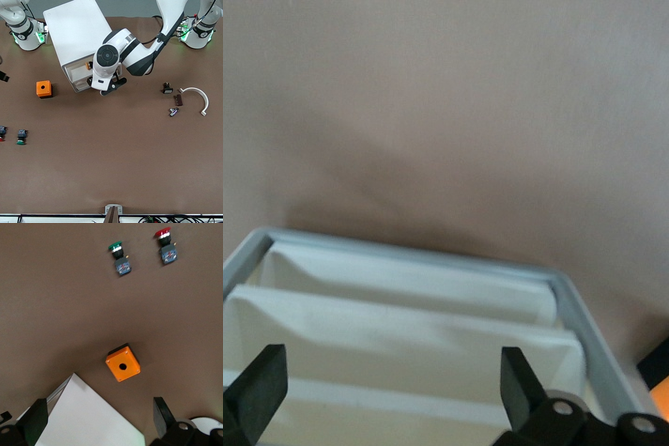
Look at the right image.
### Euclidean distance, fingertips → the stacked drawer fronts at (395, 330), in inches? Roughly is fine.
I estimate 4 inches.

